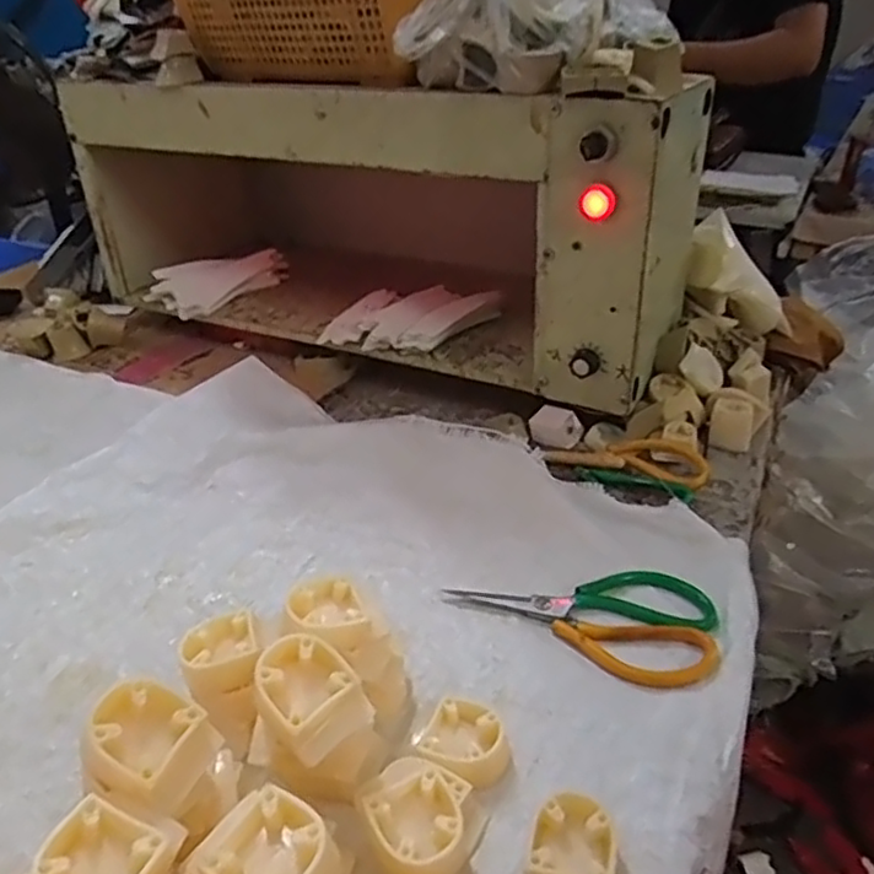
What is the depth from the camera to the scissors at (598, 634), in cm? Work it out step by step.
Edges: (445, 596), (709, 597)
Physical size across the view ≈ 19.6 cm
Apparent size = √((709 − 445)² + (597 − 596)²) = 264 px
Focal length ≈ 750 px
Depth = focal length × physical size / apparent size = 750 × 19.6 / 264 = 55.7 cm
